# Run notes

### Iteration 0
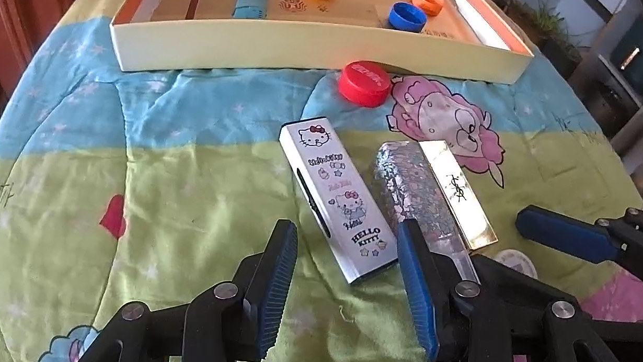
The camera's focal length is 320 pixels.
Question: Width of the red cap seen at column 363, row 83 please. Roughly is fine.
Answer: 3cm

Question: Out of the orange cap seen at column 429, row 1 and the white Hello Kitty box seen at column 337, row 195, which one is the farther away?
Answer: the orange cap


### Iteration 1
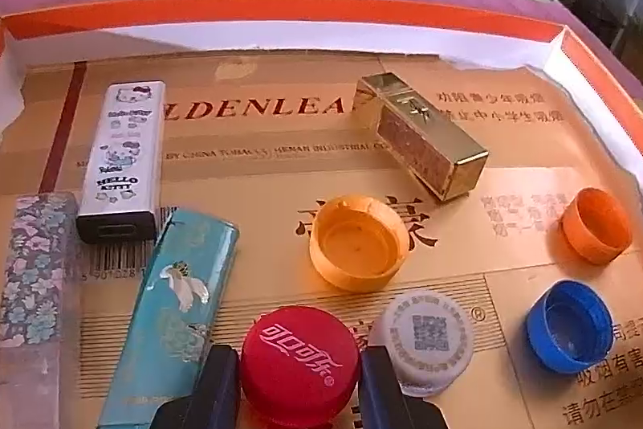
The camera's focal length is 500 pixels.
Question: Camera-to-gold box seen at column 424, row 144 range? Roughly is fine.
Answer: 17cm

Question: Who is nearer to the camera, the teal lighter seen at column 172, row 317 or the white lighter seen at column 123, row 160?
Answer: the teal lighter


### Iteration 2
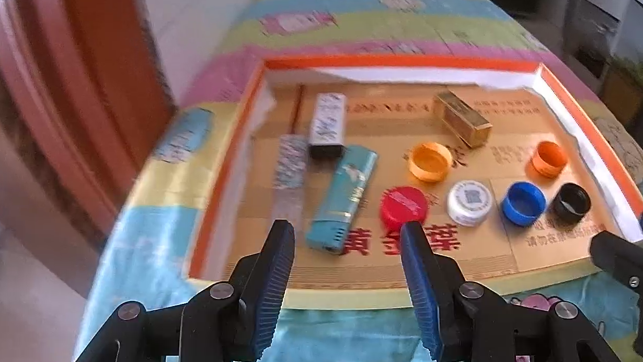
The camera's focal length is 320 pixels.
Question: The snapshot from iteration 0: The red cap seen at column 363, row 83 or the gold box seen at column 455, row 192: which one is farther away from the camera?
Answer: the red cap

